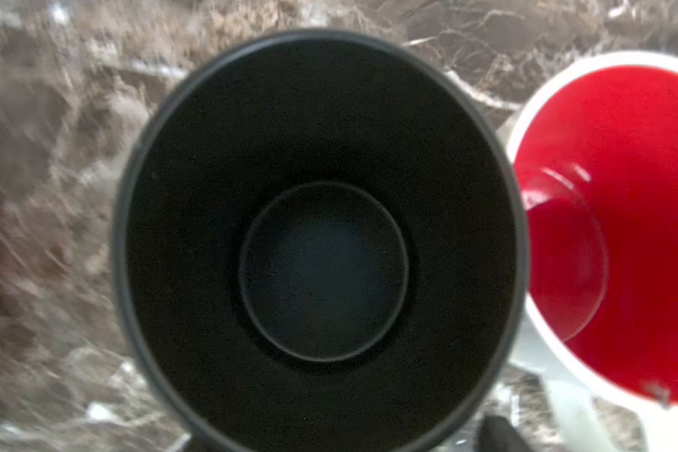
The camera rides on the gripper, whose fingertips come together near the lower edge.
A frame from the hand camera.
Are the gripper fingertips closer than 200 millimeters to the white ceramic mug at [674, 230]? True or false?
true
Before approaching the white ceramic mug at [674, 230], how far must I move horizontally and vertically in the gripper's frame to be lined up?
right 106 millimeters, up 24 millimeters
